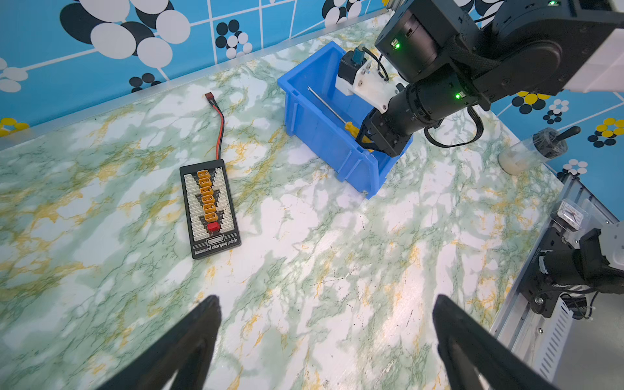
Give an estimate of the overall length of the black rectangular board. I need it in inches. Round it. Roughly 6 inches at its longest.
